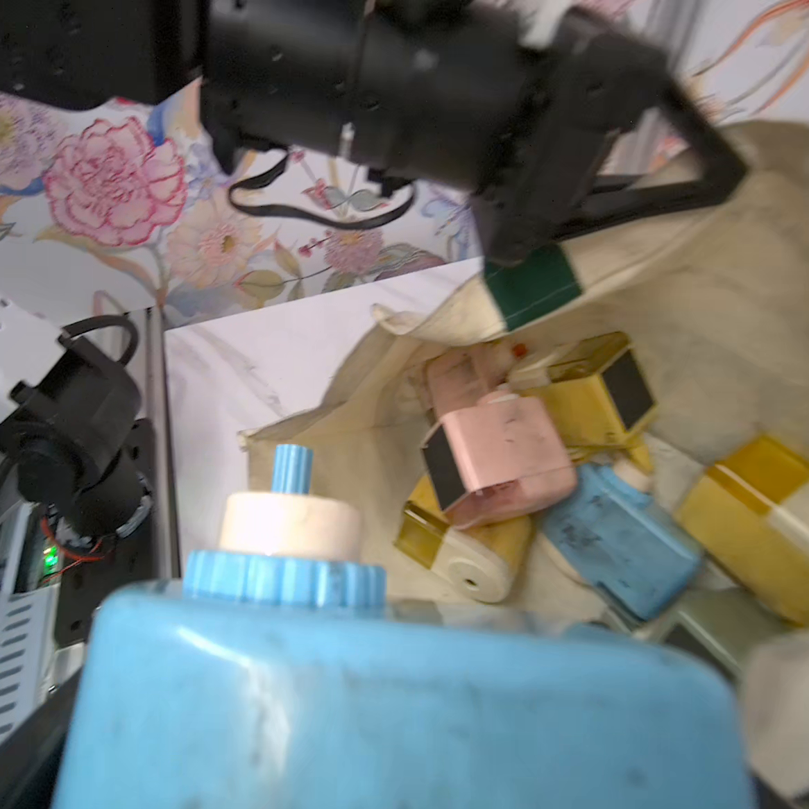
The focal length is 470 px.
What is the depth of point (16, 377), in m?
0.29
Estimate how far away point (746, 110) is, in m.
0.62
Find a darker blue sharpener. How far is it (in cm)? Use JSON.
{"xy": [622, 542], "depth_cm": 29.3}
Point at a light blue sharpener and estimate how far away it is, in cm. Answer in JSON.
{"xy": [377, 721], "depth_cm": 5.2}
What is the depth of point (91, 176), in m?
0.55
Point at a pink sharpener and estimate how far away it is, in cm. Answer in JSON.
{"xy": [499, 456], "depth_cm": 28.9}
